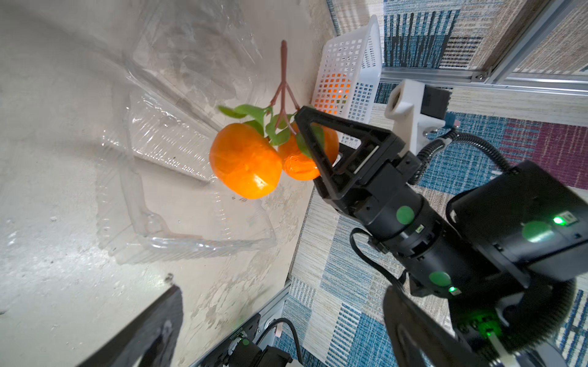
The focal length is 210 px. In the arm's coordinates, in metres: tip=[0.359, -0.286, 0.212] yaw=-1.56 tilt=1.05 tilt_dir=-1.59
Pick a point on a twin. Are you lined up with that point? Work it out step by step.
Twin: pixel (245, 162)
Spot straight below the gripper: (94, 185)
Error right in the picture ≈ 0.079 m
Error up in the picture ≈ 0.013 m
Picture right, in the arm's axes = (cos(yaw), sin(yaw)) = (cos(-1.56), sin(-1.56)) = (0.011, -1.000)
Picture up, in the arm's axes = (-sin(yaw), cos(yaw)) = (1.000, 0.011)
Move = error right · picture right + error up · picture up = 0.079 · (0.011, -1.000) + 0.013 · (1.000, 0.011) = (0.014, -0.079) m
Goal = tip + move = (0.359, -0.286) + (0.014, -0.079) = (0.373, -0.365) m
Length of the move = √(0.014² + (-0.079)²) = 0.080 m
Lined up (within 0.02 m)? 0.080 ≥ 0.02, so no
